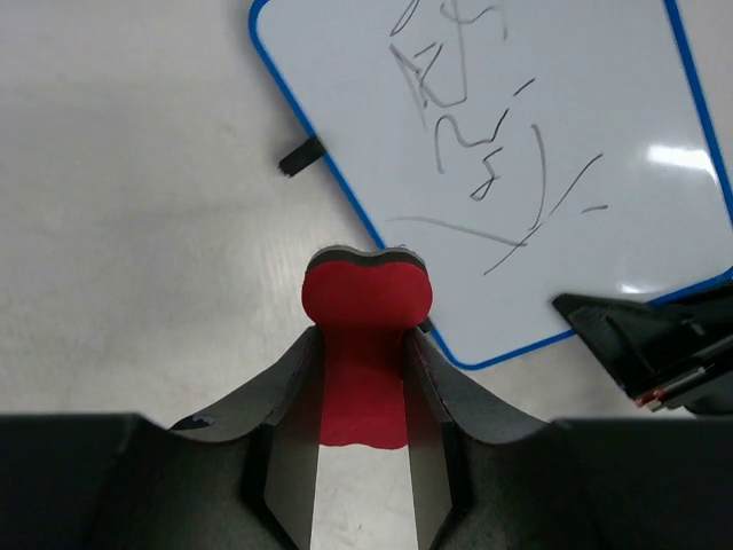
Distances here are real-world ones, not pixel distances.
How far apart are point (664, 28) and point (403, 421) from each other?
250 mm

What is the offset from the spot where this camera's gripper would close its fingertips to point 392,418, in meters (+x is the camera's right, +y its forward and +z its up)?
(0.010, 0.005, -0.030)

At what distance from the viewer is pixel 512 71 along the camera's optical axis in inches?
10.21

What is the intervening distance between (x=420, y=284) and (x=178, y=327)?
218 mm

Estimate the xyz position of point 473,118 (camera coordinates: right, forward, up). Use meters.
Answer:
(0.064, 0.273, 0.100)

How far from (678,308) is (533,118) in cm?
16.4

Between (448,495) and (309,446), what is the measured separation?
49 millimetres

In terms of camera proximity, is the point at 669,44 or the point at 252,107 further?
the point at 252,107

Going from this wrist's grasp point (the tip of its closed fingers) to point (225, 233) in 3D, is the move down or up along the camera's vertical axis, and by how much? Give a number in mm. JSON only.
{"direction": "up", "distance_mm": 50}

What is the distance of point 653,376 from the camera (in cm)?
31.6

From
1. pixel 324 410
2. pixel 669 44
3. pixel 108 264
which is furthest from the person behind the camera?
pixel 108 264

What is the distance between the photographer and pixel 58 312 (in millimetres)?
270

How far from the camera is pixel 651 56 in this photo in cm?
24.5

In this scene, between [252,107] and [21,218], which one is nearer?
[21,218]

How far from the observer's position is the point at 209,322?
30.5 centimetres

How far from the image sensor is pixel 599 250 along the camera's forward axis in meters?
0.30

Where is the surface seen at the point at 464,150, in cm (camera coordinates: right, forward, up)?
(6.0, 28.3, 8.3)

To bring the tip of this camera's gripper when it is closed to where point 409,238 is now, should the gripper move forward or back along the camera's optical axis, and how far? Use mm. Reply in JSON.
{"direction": "forward", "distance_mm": 164}

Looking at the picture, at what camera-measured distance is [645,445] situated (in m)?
0.03

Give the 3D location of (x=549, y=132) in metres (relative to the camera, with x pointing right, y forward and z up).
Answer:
(0.109, 0.271, 0.091)

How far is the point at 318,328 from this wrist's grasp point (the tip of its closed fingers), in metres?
0.02

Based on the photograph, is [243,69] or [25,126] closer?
[25,126]

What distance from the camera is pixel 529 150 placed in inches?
10.93

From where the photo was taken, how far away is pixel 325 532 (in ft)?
1.17

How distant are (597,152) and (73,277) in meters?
0.33

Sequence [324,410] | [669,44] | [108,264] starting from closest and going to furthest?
[324,410] < [669,44] < [108,264]

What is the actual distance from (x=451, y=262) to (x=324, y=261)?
0.641ft
